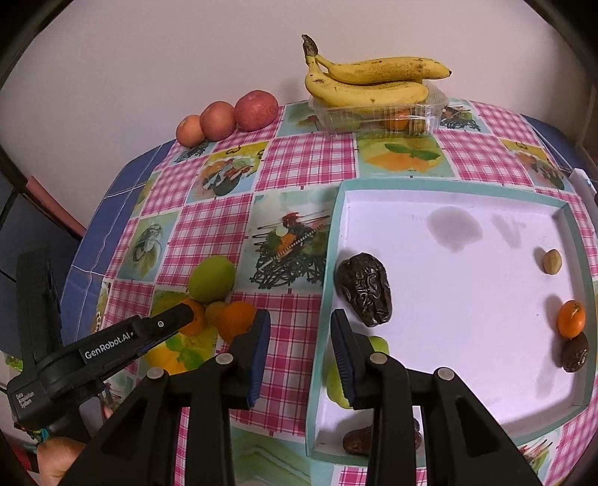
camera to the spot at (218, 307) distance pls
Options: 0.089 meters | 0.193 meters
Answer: 0.193 meters
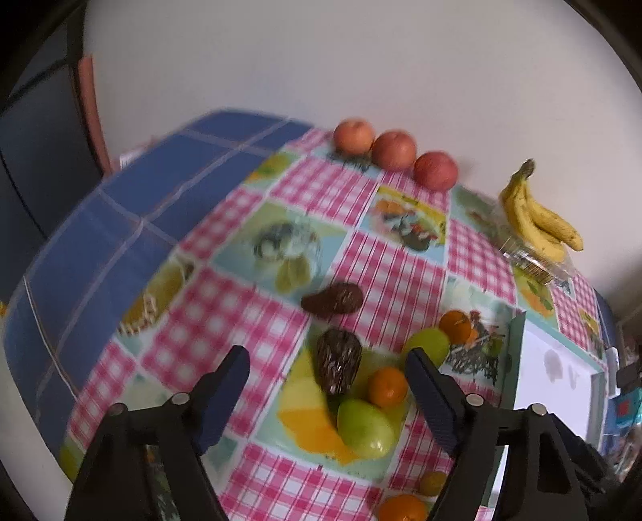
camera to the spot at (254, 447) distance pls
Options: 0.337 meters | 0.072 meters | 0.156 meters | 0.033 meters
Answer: 0.156 meters
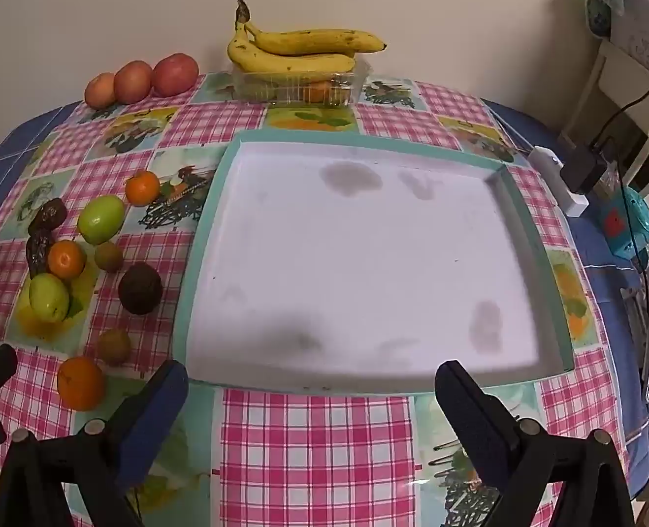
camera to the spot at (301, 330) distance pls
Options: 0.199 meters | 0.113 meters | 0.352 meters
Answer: 0.199 meters
